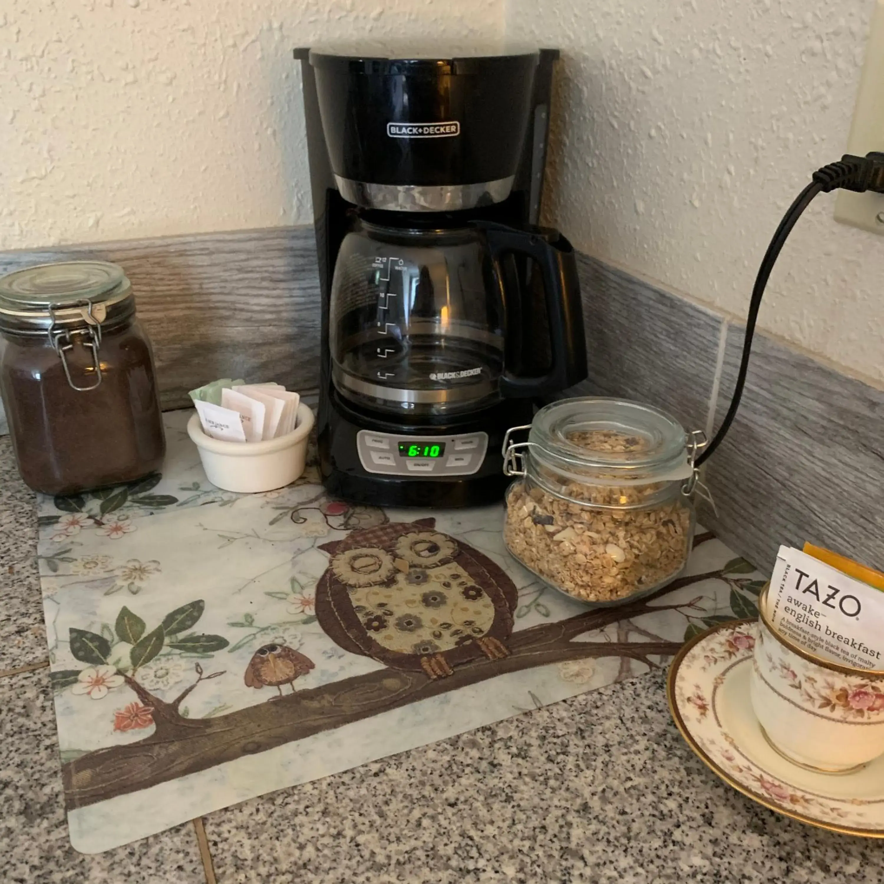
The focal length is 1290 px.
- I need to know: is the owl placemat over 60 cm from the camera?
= Yes
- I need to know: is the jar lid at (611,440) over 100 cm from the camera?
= No
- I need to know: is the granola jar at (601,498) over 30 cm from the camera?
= Yes
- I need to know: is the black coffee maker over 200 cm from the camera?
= No
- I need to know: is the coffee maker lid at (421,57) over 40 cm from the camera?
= Yes
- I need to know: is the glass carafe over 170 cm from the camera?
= No
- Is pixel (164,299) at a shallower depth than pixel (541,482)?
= No
